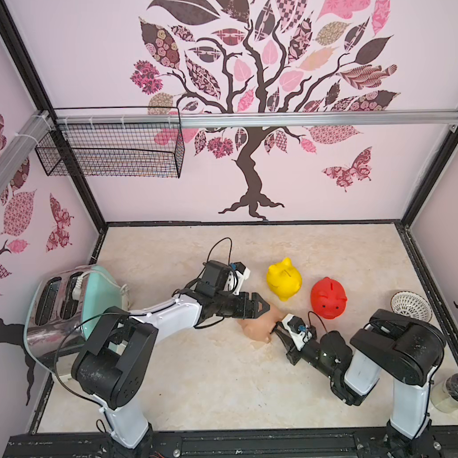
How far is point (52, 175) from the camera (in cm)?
88.0
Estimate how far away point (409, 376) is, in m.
0.51
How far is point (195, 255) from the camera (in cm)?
113.9
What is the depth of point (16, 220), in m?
0.81
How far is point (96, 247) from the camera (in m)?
1.23
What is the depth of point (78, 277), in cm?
84.3
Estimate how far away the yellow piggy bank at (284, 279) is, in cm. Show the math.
Physical size ≈ 10.9 cm
Edges: (273, 264), (294, 294)
Size in the image = √((294 − 273)² + (294 − 264)²) = 37 px
Focal length ≈ 320 px
Depth = focal length × physical size ÷ size in the image = 320 × 10.9 ÷ 37 = 94.3 cm
